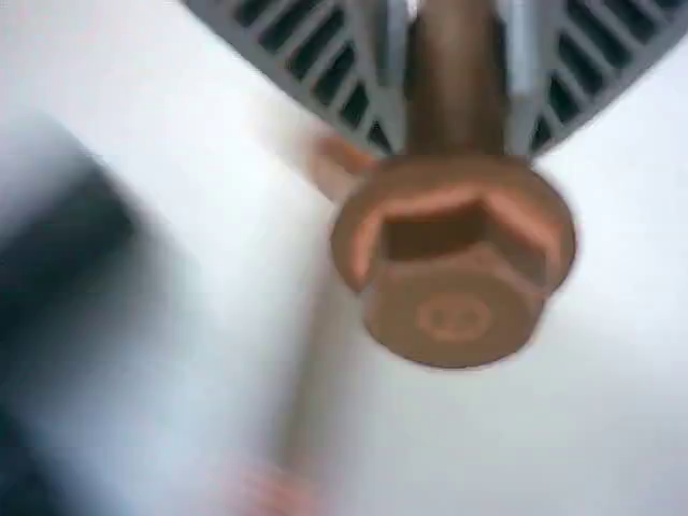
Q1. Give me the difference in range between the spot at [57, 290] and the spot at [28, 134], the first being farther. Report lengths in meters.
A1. The spot at [57, 290] is farther by 0.025 m.

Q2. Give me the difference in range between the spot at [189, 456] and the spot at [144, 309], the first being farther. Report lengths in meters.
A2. The spot at [189, 456] is farther by 0.036 m.

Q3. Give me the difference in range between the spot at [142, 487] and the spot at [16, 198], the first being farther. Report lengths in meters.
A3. The spot at [142, 487] is farther by 0.067 m.

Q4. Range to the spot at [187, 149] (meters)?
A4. It's 0.159 m away.

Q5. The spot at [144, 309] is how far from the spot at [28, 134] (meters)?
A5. Looks like 0.072 m.

